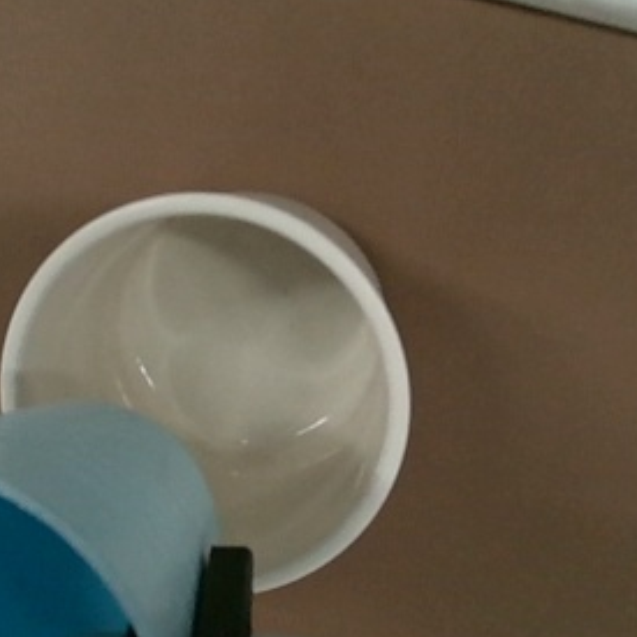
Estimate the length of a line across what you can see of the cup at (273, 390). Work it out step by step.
Physical size ≈ 8.9 cm
Endpoints: (65, 243), (394, 476)
Apparent size = √((394 − 65)² + (476 − 243)²) = 403 px
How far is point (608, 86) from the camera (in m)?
0.260
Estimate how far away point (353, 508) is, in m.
0.207
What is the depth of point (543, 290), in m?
0.271
